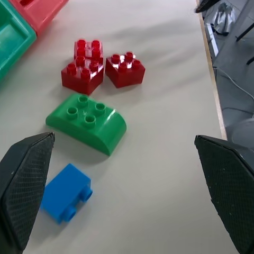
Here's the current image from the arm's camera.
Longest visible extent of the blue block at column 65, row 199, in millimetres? 31
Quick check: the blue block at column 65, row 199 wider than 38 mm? No.
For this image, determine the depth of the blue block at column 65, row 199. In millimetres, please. 125
